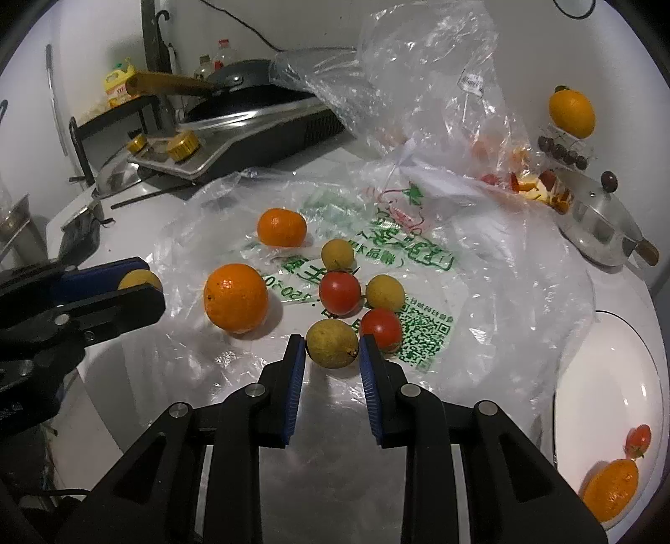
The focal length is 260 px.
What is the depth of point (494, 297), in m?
0.16
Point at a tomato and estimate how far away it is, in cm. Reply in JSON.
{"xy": [382, 324], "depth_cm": 14.2}
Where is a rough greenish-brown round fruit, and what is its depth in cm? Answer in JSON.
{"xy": [331, 340], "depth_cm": 11.5}
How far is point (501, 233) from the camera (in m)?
0.16
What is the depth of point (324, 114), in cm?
34.7
